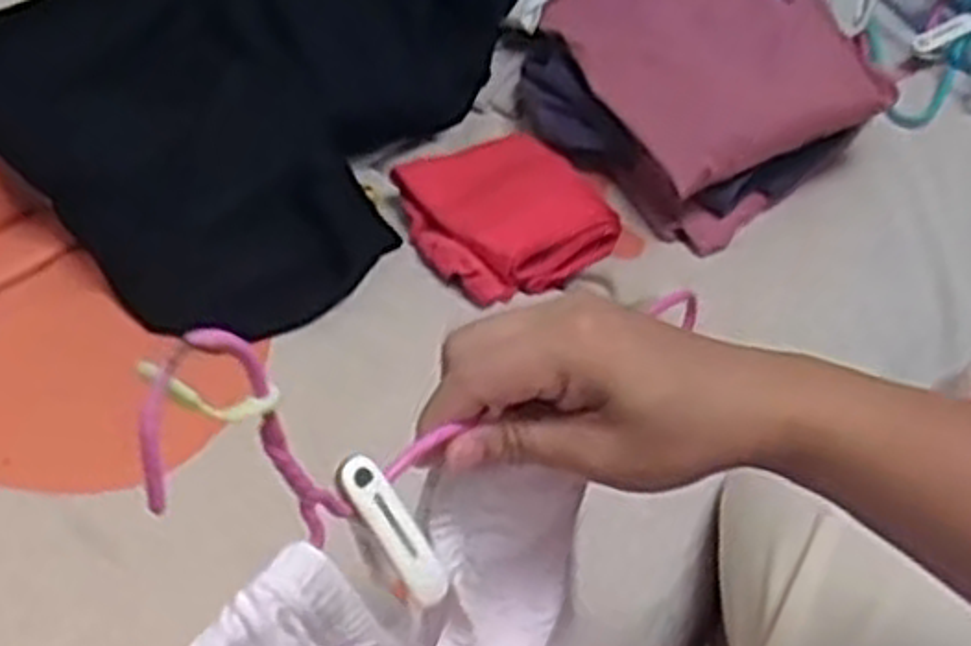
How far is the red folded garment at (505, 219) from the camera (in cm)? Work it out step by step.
Endpoints: (411, 241), (600, 190)
True size ~ 13.4 cm
Size in the image = sqrt((600 - 411)**2 + (241 - 190)**2) = 196 px
Focal length ~ 1250 px
Depth = focal length * true size / size in the image = 1250 * 13.4 / 196 = 85.5 cm
